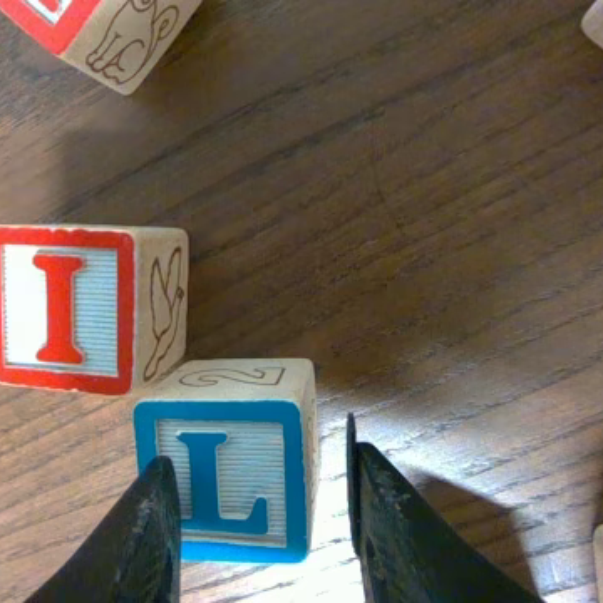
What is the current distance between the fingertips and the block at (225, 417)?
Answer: 1.6 centimeters
